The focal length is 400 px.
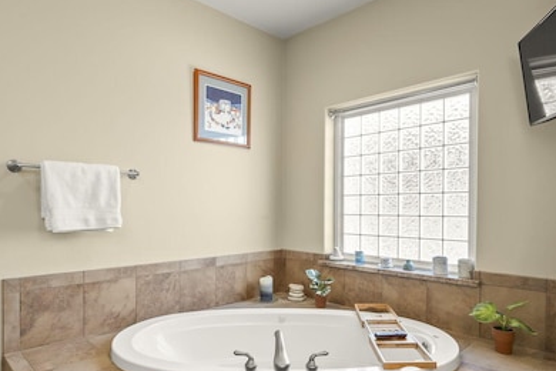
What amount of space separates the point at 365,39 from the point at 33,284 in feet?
8.36

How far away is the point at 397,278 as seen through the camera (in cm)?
254

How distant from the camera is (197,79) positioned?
277 centimetres

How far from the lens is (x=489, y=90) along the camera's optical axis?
2.28 meters

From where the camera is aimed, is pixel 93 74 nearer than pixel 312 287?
Yes

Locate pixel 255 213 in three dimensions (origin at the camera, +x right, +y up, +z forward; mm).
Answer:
(-178, -233, 3136)

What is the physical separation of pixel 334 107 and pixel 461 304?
1623mm

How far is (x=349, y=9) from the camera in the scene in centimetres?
296

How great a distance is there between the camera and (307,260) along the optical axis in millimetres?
3085

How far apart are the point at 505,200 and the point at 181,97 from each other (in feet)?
6.70

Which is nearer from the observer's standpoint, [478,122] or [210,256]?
[478,122]

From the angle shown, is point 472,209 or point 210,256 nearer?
point 472,209

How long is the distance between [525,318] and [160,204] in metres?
2.19

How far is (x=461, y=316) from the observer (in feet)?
7.39

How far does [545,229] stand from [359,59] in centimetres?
160

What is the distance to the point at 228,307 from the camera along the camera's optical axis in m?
2.73

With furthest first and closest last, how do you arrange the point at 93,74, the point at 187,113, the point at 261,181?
the point at 261,181 → the point at 187,113 → the point at 93,74

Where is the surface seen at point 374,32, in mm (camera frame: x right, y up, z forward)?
(643, 1012, 2831)

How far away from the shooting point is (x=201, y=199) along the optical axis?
2.78 meters

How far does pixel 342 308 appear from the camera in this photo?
8.92 feet

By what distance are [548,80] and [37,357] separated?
2715 millimetres

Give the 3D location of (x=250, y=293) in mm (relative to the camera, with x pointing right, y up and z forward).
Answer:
(-218, -843, 2996)

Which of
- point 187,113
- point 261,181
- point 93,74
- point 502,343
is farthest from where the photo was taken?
point 261,181
